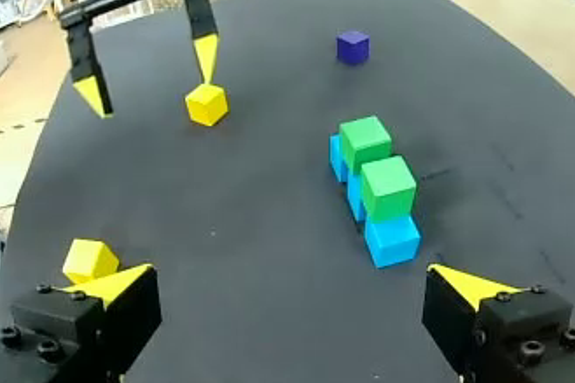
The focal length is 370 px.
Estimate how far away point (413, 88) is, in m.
0.41
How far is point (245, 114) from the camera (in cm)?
39.2
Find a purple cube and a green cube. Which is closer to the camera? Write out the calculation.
Purple cube: pixel (353, 44), depth ≈ 43.7 cm
Green cube: pixel (388, 189), depth ≈ 22.7 cm
Comparison: 22.7 < 43.7
Closer: green cube
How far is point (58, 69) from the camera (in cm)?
207.9
